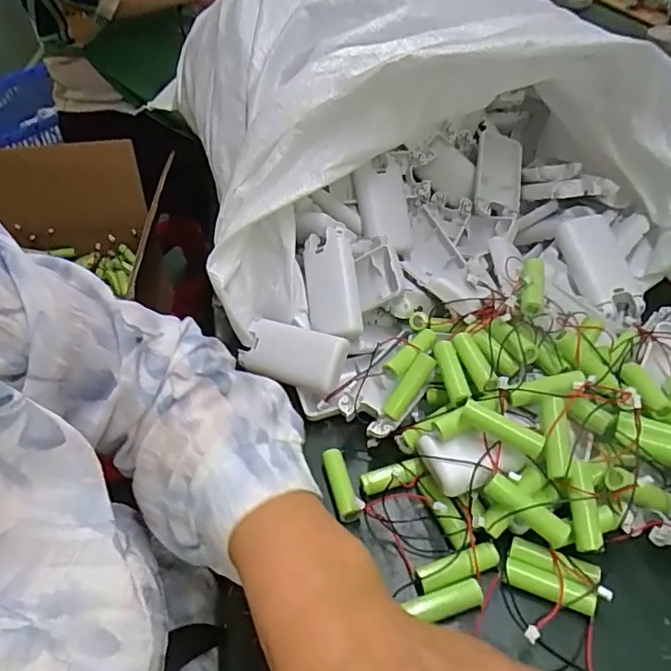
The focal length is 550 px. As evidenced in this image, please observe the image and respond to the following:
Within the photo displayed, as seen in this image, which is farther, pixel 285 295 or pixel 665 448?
pixel 285 295

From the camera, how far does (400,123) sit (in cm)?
47.2

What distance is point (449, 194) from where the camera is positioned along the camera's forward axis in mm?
533

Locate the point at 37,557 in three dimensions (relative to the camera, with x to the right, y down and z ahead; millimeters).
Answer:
(-113, 84, 207)

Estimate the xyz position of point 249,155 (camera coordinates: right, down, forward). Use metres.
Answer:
(-0.066, -0.138, 0.419)

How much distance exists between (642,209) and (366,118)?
255 millimetres

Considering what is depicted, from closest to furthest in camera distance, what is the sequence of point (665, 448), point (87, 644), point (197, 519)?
1. point (87, 644)
2. point (197, 519)
3. point (665, 448)

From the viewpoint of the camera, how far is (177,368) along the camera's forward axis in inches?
12.50

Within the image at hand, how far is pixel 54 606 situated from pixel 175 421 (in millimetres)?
111

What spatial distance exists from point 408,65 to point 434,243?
0.524 feet

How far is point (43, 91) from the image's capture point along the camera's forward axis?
1.802 meters

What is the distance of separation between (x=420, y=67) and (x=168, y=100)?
0.445 meters

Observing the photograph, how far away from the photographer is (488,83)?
433 millimetres

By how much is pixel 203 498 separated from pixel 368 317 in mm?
219

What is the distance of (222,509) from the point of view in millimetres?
265

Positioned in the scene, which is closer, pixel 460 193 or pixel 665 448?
pixel 665 448

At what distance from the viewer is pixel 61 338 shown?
25.0 cm

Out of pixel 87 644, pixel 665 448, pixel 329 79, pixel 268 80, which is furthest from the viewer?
pixel 268 80

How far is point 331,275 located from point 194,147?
0.706 metres

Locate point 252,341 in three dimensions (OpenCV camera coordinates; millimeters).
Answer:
(-66, 5, 434)

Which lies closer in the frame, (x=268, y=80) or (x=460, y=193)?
(x=268, y=80)

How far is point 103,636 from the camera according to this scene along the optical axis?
20.4cm

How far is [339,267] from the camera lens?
43.1cm
